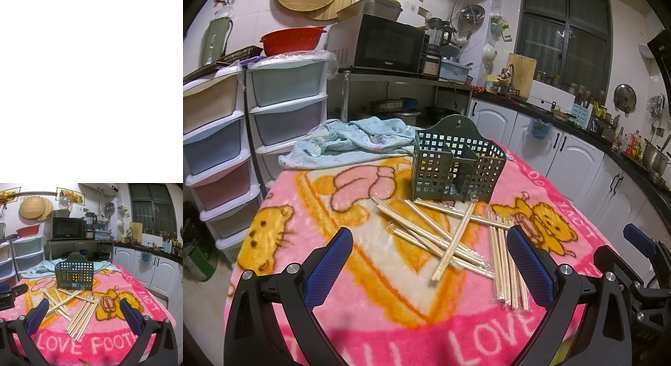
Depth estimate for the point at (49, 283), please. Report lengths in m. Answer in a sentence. Its depth is about 0.446 m.
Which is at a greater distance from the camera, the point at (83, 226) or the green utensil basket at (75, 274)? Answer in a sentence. The point at (83, 226) is deeper.
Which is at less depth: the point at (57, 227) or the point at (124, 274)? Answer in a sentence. The point at (124, 274) sits closer.
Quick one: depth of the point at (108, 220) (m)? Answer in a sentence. Its depth is about 1.627 m.
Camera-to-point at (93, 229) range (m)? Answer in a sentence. Its depth is about 1.113 m.
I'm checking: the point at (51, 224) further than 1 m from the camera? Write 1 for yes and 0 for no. 0
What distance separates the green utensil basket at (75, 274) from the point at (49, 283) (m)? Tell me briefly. About 0.184 m apart.
